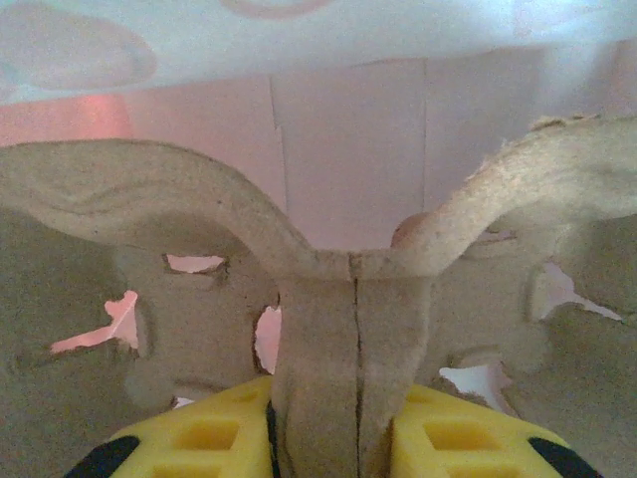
Tell me the distance from the viewpoint to the pulp carrier near (353, 330).
66 mm
I'd like the distance from the camera to pixel (410, 52).
156 mm
In terms of distance to the camera, which is greater: pixel (579, 22) or pixel (46, 153)?
pixel (579, 22)
Depth to pixel (353, 99), please.
165 mm
How far is pixel (457, 239) from where the picture was taken?
62 mm
Is pixel (391, 458) in excess of 80 mm from the lens?
no
What distance separates pixel (389, 16) from the camera?
151 mm
